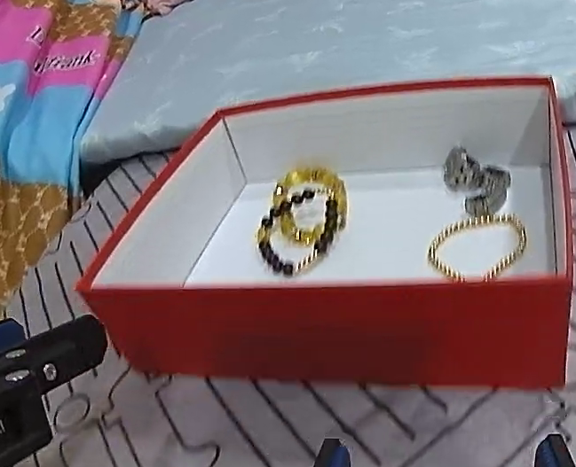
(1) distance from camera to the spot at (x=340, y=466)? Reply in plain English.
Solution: The distance between the camera and the spot at (x=340, y=466) comes out to 10.8 centimetres.
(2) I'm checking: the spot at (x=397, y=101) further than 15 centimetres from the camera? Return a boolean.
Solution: true
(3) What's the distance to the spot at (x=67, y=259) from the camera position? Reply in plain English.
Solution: Along the camera's viewing axis, the spot at (x=67, y=259) is 43.1 centimetres out.
